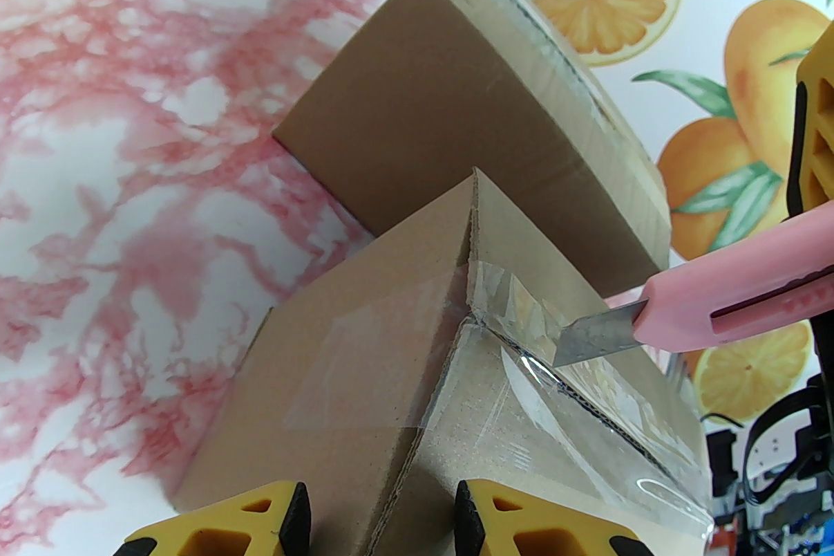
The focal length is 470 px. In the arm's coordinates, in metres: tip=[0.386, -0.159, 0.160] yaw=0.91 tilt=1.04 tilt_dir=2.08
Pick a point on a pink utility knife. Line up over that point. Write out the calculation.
Pink utility knife: at (730, 308)
Going straight down, the gripper lands at: (338, 484)
Gap right in the image ≈ 0.033 m
Gap up in the image ≈ 0.023 m
Image right, in the arm's axes = (cos(yaw), sin(yaw)) = (cos(0.91), sin(0.91)) = (0.614, 0.790)
Image up, in the arm's axes = (-sin(yaw), cos(yaw)) = (-0.790, 0.614)
Move = gap right × image right + gap up × image up = 0.033 × (0.614, 0.790) + 0.023 × (-0.790, 0.614) = (0.002, 0.040) m
Goal = tip + move = (0.386, -0.159) + (0.002, 0.040) = (0.388, -0.119) m
Distance to move = √(0.002² + 0.040²) = 0.040 m
Lined up to begin with (within 0.02 m)? 0.040 ≥ 0.02, so no
